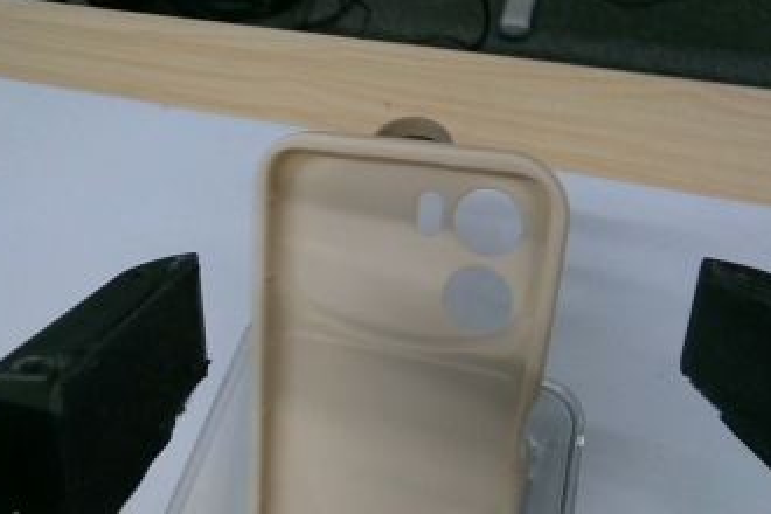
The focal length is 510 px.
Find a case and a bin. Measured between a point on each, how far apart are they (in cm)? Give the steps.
Case: at (400, 339), depth ~ 14.5 cm
Bin: at (559, 435), depth ~ 19.6 cm
Gap in the image plane ~ 7.9 cm
Depth gap = 19.6 - 14.5 = 5.1 cm
Distance = sqrt(gap in the image plane**2 + depth gap**2) = sqrt(7.9**2 + 5.1**2) = 9.4 cm
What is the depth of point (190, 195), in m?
0.27
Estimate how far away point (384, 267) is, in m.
0.14
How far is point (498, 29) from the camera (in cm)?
121.2
